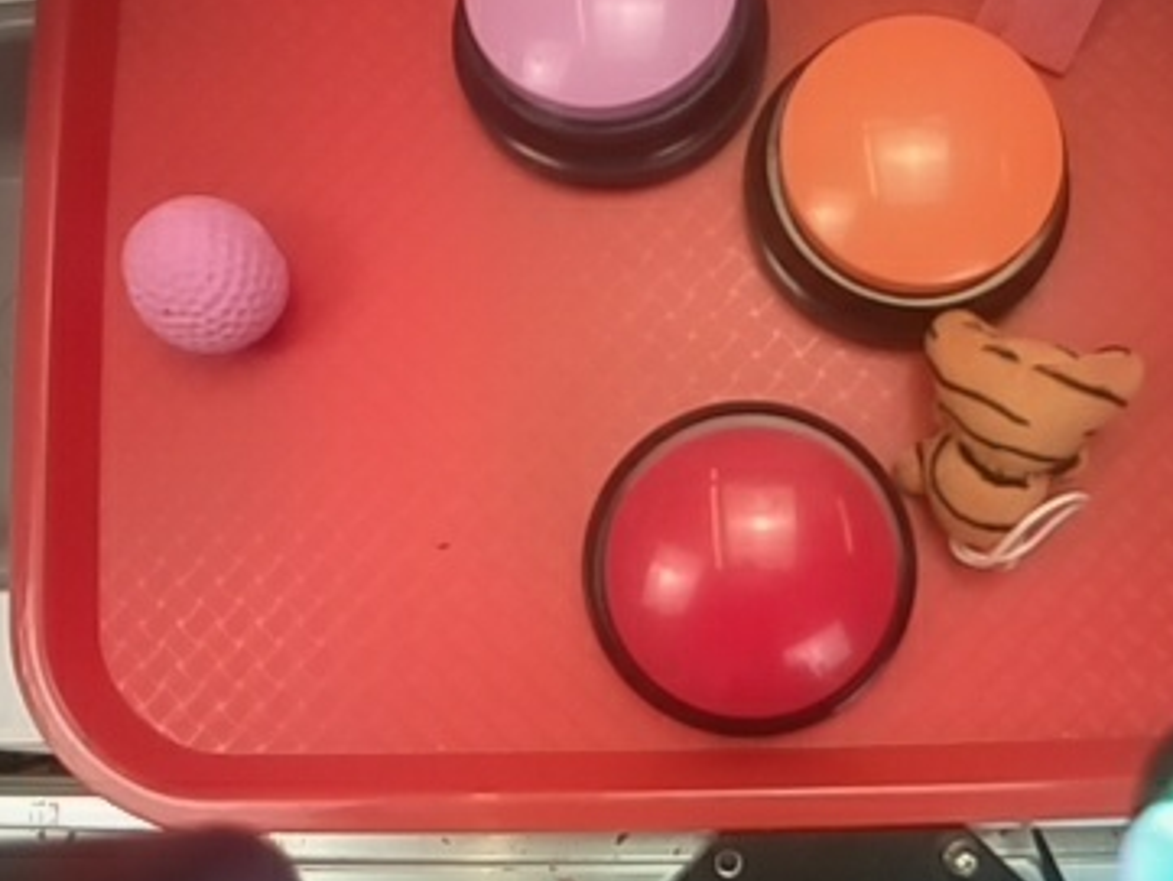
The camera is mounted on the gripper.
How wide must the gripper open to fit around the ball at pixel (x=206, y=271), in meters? 0.040 meters
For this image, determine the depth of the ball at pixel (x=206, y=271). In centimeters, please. 26.5 centimeters
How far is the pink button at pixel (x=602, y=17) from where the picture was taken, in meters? 0.268 meters
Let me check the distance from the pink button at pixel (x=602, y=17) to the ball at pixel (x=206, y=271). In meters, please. 0.119 meters
